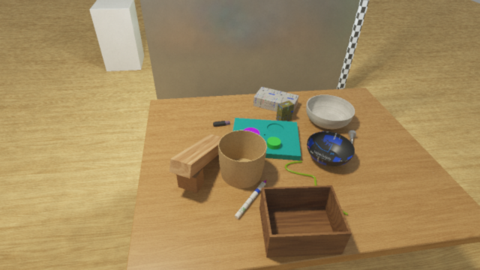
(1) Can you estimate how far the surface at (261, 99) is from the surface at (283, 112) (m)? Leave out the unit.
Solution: 0.112
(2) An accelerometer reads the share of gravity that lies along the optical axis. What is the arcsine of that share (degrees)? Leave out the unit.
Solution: 39
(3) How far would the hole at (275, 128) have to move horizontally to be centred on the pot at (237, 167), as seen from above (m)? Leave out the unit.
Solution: 0.209
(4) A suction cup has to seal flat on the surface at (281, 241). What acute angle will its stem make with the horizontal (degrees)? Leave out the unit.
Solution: 0
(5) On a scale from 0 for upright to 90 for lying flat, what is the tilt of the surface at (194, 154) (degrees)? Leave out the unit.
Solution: 69
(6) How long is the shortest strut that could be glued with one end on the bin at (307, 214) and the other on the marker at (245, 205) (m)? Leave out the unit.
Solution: 0.023
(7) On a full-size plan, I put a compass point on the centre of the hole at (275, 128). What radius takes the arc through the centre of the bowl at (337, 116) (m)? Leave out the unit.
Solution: 0.199
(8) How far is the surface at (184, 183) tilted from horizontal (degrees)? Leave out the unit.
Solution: 90
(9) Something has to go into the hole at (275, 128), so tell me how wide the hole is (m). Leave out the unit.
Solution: 0.054
